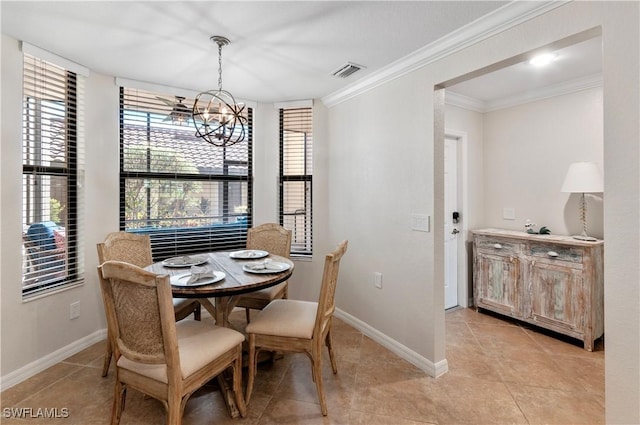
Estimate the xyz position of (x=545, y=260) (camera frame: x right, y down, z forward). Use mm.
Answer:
(2200, 468, 2906)

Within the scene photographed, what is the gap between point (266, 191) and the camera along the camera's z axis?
3.66 m

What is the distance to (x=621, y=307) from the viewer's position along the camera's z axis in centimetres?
141

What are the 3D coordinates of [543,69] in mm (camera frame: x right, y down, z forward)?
(2066, -1322, 2754)

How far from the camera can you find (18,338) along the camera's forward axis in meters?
2.21

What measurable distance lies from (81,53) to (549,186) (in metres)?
4.59

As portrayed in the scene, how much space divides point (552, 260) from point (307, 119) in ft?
9.72

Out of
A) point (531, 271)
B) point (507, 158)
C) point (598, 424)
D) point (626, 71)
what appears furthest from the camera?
point (507, 158)

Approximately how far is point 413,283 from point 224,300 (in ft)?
4.92

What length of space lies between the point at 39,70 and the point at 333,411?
3367 mm

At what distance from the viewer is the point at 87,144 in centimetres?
271

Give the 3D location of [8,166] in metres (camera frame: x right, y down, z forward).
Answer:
(-2.25, -0.33, 2.15)

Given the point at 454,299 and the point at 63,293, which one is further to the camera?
the point at 454,299

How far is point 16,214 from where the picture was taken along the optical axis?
87.0 inches

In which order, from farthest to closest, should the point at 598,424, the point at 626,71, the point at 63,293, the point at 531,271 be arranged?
1. the point at 531,271
2. the point at 63,293
3. the point at 598,424
4. the point at 626,71

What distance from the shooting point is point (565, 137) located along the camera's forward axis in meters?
3.11

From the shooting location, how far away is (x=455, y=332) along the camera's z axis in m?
2.99

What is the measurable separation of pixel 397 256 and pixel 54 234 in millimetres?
2923

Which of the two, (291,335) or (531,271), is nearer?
(291,335)

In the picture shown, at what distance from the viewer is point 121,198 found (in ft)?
9.70

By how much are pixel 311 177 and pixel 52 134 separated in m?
2.41

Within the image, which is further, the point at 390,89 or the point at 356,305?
the point at 356,305

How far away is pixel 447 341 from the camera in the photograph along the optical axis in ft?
9.19
